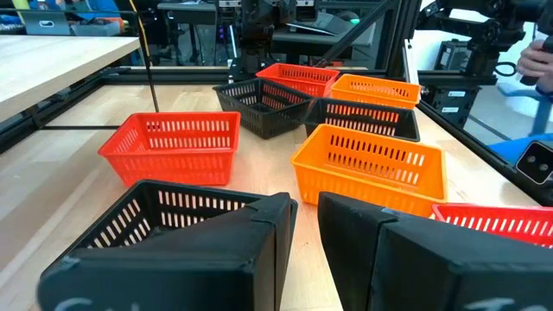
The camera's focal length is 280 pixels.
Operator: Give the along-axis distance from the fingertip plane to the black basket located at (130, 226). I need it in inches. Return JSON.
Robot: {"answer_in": 4.6}
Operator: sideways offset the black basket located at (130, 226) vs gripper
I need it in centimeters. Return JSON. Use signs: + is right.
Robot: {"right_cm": -14.5}
